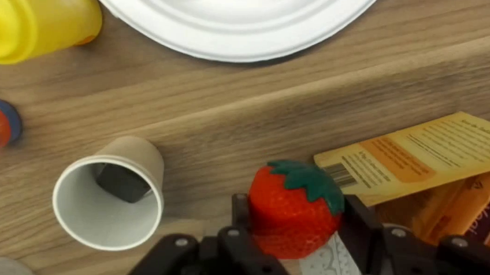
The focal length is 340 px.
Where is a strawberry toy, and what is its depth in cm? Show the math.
Location: (295, 194)
Endpoints: (296, 161), (296, 258)
Apparent span = 258 - 161 = 97 px
Physical span ≈ 4.5 cm
Distance = focal length × physical span / apparent span = 340 × 4.5 / 97 = 15.8 cm
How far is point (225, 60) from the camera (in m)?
0.209
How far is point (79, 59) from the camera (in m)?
0.224
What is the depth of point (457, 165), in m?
0.190
